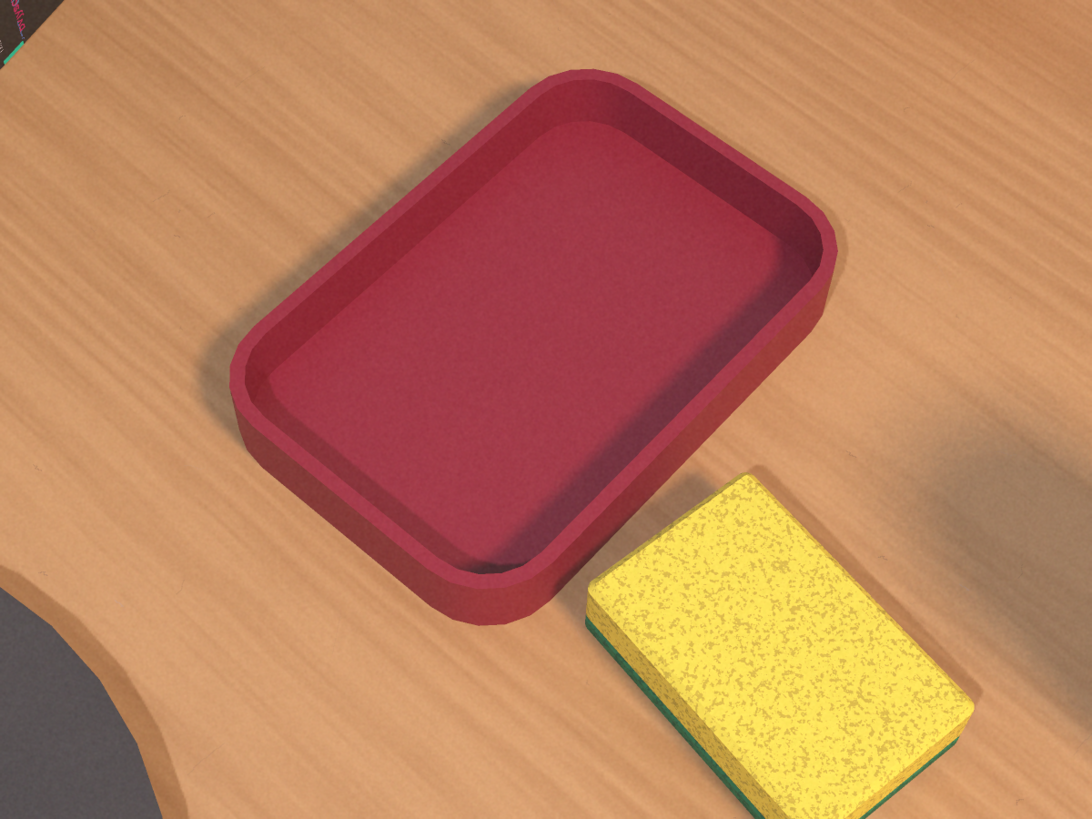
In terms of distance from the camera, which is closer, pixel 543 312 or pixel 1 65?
pixel 543 312

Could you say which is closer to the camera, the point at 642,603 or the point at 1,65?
the point at 642,603

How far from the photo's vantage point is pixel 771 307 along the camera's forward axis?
586 mm

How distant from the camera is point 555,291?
0.59 metres

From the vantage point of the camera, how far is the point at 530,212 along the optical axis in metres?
0.60

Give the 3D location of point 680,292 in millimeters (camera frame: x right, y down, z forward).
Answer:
(41, -36, 588)

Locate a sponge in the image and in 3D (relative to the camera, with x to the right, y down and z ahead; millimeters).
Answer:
(774, 661), at (60, 66, 501)

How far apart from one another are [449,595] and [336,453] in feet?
0.20

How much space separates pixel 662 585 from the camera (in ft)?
1.68

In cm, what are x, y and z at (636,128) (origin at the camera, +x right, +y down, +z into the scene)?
(2.9, -9.0, 61.4)

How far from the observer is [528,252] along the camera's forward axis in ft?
1.95

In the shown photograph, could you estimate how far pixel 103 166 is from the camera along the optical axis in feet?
2.01

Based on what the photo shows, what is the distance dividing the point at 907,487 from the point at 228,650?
199 mm

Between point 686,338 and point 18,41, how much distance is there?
9.64 inches

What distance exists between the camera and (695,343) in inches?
22.77

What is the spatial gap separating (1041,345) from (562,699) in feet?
0.61

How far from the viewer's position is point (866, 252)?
60.1cm

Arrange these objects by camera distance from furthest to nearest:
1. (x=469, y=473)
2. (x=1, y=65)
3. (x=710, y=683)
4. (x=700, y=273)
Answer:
(x=1, y=65) > (x=700, y=273) > (x=469, y=473) > (x=710, y=683)
